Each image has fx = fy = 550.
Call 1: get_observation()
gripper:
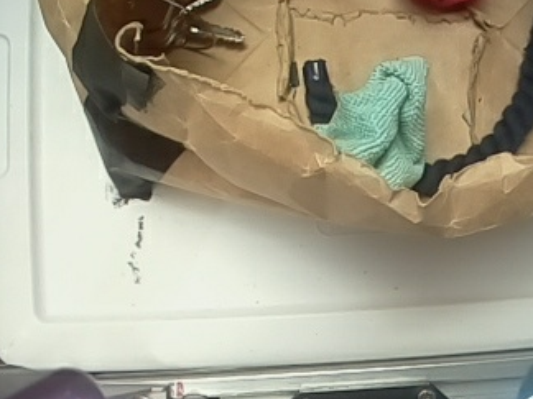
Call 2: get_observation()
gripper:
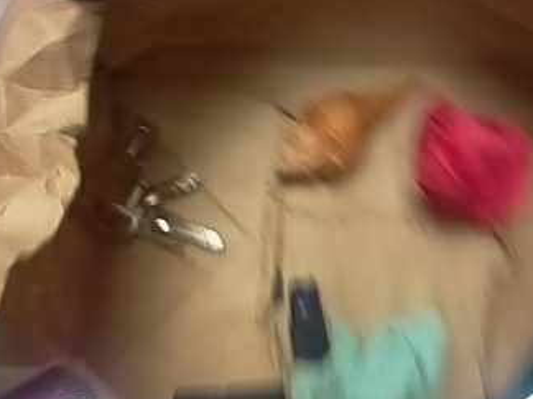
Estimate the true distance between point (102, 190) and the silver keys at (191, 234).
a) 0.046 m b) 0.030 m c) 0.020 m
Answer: a
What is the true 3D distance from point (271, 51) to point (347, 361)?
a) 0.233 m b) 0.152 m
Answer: b
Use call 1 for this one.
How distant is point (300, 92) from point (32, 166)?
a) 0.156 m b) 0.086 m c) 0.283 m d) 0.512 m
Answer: a
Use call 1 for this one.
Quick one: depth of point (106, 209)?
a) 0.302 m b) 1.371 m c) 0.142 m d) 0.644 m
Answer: a
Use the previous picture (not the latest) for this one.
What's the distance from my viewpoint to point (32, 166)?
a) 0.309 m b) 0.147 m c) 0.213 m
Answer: a
